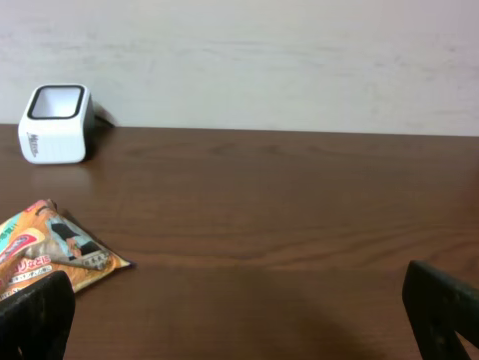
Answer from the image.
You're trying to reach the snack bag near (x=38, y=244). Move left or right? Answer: left
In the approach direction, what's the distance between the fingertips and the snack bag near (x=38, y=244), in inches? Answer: 6.2 inches
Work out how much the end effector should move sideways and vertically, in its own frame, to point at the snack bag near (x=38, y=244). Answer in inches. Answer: 6.7 inches to the left, 3.8 inches down
